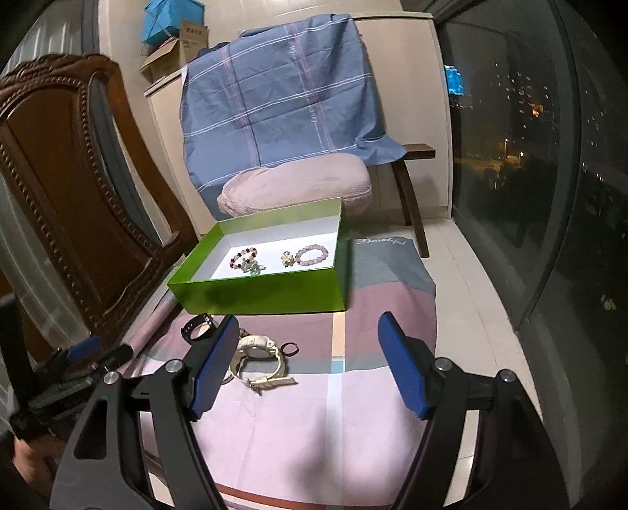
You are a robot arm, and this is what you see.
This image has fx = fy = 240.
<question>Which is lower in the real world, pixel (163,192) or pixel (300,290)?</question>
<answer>Pixel (300,290)</answer>
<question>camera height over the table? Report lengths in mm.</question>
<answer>238 mm</answer>
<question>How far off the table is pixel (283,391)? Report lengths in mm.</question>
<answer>0 mm</answer>
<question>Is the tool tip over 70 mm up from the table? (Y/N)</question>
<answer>Y</answer>
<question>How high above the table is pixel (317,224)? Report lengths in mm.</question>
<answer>24 mm</answer>
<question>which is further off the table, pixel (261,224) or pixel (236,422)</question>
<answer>Pixel (261,224)</answer>
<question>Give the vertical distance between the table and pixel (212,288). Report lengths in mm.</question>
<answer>57 mm</answer>
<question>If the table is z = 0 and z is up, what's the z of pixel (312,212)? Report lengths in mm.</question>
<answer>49 mm</answer>
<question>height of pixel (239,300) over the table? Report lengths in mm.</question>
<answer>31 mm</answer>
